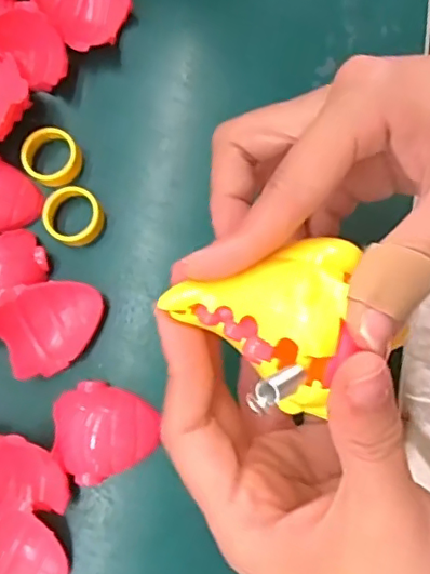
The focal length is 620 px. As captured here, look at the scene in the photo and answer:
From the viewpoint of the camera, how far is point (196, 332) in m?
0.195

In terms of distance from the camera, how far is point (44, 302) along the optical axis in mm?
272

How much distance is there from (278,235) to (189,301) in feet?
0.114

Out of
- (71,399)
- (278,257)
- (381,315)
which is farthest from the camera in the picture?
(71,399)

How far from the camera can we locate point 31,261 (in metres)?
0.273

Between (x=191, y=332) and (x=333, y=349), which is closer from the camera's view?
(x=333, y=349)

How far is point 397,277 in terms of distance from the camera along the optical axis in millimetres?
169

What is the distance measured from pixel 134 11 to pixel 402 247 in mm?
206

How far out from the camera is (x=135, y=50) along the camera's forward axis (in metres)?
0.301

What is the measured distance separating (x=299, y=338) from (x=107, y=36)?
0.189 metres

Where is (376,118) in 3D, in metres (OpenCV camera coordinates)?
(0.047, -0.049, 0.174)

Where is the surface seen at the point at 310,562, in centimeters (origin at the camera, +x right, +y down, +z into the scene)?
(2.7, 7.8, 18.5)

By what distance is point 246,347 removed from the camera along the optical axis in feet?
0.597

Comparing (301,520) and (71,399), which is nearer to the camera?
(301,520)

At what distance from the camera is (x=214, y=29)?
0.300 m

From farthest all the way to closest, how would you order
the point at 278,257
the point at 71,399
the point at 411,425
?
the point at 411,425
the point at 71,399
the point at 278,257

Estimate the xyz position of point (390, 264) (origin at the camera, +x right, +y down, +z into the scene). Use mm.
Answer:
(48, -6, 170)

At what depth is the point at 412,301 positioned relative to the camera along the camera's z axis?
16.9 cm

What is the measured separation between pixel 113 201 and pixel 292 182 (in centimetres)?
14.0

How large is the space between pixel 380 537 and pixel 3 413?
18.3cm

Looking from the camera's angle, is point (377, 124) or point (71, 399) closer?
point (377, 124)

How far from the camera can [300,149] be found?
0.180 metres

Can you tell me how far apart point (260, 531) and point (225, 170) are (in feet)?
0.370
